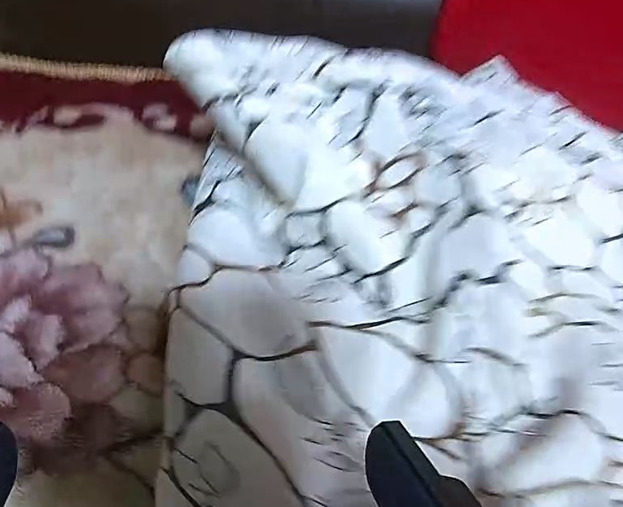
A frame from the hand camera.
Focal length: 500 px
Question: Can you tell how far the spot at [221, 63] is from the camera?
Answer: Approximately 23.4 cm

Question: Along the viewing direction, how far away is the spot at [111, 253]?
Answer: Approximately 25.0 cm

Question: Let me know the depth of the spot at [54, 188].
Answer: Approximately 28.1 cm

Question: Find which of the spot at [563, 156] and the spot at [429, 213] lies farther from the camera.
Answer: The spot at [563, 156]

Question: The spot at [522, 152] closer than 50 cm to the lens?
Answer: Yep

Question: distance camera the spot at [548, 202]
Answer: Approximately 21.1 cm

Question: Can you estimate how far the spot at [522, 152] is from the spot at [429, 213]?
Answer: Approximately 7.2 cm

